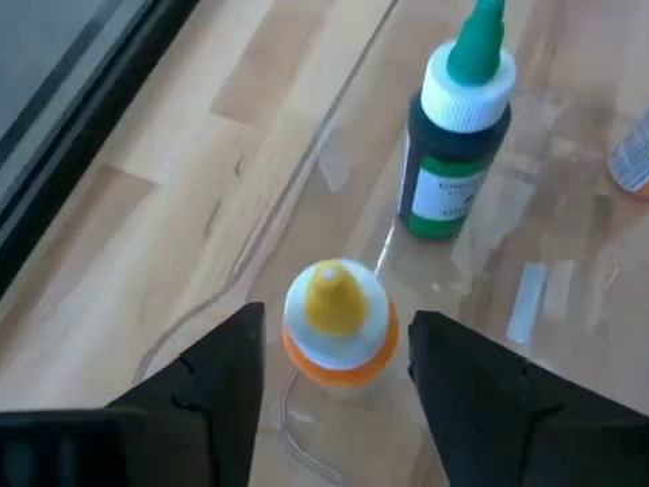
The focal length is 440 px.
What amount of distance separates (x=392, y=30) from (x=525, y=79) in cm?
8.6

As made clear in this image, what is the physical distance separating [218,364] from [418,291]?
155 mm

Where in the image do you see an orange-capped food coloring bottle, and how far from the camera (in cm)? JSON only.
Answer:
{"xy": [337, 318], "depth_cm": 10.3}

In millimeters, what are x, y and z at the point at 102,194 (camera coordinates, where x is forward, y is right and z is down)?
(250, -131, -29)

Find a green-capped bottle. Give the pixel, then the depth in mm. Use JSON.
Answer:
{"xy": [459, 129], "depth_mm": 143}

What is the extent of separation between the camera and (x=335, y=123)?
0.26m

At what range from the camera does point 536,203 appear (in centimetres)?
22.5

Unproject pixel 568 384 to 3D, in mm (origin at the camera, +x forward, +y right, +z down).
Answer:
(70, 38, 22)

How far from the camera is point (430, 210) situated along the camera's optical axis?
19.0 cm

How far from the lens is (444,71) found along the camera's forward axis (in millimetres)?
136

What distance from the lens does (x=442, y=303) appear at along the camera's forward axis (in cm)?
20.9

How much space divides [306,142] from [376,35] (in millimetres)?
89

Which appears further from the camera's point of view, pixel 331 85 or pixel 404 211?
pixel 331 85

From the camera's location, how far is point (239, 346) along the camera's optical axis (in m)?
0.08

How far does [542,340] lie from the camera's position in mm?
199

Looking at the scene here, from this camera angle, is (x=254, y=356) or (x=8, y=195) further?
(x=8, y=195)

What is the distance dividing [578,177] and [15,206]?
11.86 inches

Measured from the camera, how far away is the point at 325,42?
0.28m

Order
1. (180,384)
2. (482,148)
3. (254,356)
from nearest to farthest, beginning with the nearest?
(180,384) → (254,356) → (482,148)
